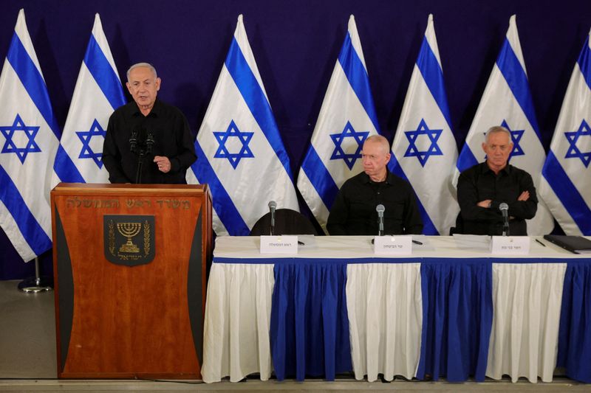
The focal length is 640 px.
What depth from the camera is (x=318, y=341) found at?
3.45 meters

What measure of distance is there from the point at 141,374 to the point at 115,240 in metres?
0.75

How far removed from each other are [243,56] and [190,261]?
6.77 feet

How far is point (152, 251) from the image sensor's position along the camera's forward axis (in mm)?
3295

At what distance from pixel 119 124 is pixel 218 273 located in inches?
62.9

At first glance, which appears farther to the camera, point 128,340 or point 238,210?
point 238,210

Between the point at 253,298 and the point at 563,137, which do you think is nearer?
the point at 253,298

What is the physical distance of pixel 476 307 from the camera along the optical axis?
11.3ft

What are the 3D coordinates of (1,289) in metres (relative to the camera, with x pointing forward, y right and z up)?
(5.07, -2.33, -0.74)

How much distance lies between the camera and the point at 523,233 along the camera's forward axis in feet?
14.6

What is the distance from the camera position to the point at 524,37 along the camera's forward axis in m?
5.20

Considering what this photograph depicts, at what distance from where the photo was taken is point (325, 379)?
3494 millimetres

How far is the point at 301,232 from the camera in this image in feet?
14.3

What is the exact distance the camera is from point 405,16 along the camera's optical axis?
5.12 meters

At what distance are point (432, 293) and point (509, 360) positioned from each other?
597 millimetres

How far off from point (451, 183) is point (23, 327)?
3287mm

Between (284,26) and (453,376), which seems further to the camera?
(284,26)

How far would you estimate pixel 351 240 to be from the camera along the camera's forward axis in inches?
146

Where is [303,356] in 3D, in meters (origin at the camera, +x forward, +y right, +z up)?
(3.39, 0.04, -0.85)

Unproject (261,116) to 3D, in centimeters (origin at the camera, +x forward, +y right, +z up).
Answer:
(488, -26, 61)

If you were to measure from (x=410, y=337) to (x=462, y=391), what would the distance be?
398 millimetres
